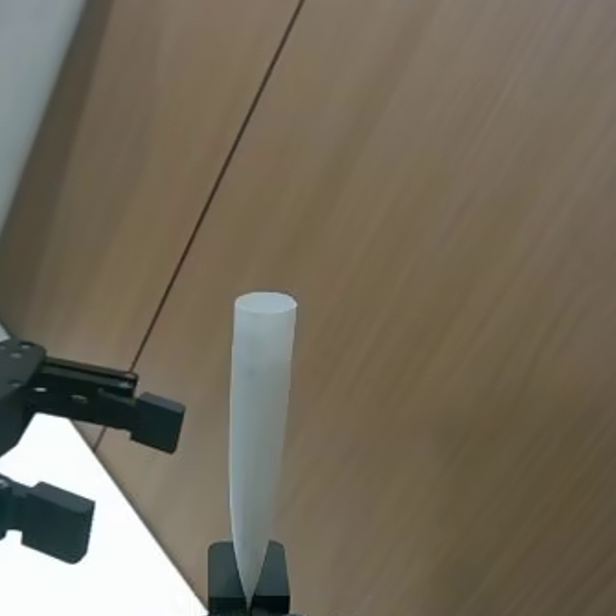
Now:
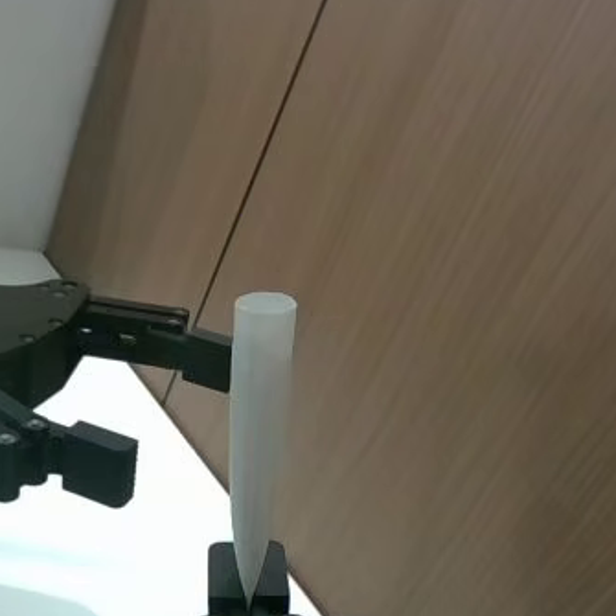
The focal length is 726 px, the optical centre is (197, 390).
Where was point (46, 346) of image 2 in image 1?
[5, 406]
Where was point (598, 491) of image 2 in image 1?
[503, 546]
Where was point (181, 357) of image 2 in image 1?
[128, 418]
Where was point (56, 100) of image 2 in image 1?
[1, 148]
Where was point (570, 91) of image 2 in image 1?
[481, 182]
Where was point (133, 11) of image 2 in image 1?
[81, 71]
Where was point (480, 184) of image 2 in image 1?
[402, 259]
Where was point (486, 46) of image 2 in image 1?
[409, 136]
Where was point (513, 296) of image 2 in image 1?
[430, 364]
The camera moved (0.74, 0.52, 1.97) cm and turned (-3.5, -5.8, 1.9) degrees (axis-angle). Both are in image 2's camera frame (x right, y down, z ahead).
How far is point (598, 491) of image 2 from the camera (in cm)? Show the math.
Same point in image 1: (503, 546)
Lens distortion: small
Without the rotation = (503, 546) rotated by (3.5, 5.8, -1.9) degrees = (594, 495)
Shift in x = 594 - 598 = -4 px, too small to triangulate
Depth ≈ 39.8 cm
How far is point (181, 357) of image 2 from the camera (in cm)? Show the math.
Same point in image 1: (128, 418)
Lens distortion: small
Without the rotation = (128, 418) rotated by (3.5, 5.8, -1.9) degrees = (202, 375)
Shift in x = 202 - 181 = 21 px
Pixels from centre = 202 - 197 = 5 px
Depth = (focal length · move right - pixels from centre · move ahead) / shift = (726 · 0.74 - 5 · 1.97) / 21 = (537.24 - 9.85) / 21 = 527.39 / 21 = 25.1 cm
